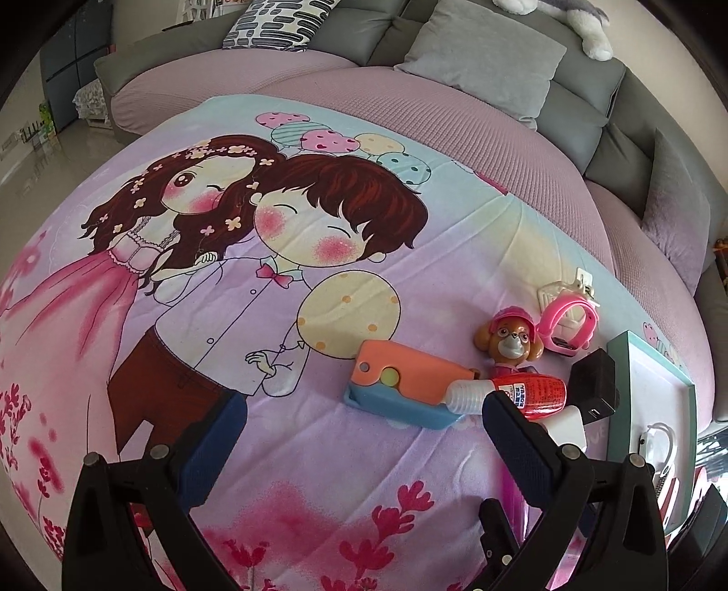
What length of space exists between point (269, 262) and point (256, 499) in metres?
0.148

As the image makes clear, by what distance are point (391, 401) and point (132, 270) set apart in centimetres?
20.3

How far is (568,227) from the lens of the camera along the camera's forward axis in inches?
13.00

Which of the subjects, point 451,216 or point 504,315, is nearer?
point 504,315

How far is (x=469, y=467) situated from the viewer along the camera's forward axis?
14.3 centimetres

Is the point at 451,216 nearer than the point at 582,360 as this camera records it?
No

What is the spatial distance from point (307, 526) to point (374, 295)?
14.7cm

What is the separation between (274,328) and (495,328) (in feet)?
0.465

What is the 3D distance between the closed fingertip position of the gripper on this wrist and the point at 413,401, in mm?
31

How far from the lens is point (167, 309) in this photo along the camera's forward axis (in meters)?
0.150

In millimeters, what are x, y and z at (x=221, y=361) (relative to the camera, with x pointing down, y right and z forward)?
(28, -81, 145)

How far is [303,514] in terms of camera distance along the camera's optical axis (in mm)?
115

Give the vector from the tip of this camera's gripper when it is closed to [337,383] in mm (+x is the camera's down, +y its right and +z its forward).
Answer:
(5, -14, 24)

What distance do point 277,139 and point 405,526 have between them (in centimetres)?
34.4

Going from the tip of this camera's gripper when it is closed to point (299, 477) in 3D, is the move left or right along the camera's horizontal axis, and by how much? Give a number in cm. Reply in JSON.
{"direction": "left", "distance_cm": 3.3}

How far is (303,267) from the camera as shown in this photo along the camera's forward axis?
0.185 meters

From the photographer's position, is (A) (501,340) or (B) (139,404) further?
(A) (501,340)

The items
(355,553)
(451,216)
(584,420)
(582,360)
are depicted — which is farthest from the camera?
(451,216)

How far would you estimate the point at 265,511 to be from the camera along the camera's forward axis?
0.112 metres

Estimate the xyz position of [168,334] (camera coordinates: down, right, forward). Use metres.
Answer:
(0.013, -0.120, 0.143)

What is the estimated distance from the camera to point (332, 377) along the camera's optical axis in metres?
0.156

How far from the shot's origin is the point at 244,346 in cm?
15.3

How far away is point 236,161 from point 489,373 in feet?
0.912

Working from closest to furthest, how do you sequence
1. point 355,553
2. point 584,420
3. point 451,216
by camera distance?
point 355,553 → point 584,420 → point 451,216

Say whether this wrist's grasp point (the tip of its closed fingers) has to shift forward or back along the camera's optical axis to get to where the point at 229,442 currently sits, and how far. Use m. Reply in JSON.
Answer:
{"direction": "back", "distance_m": 0.044}

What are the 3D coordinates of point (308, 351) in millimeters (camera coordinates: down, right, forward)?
(23, -32, 160)

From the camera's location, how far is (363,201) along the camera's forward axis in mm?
220
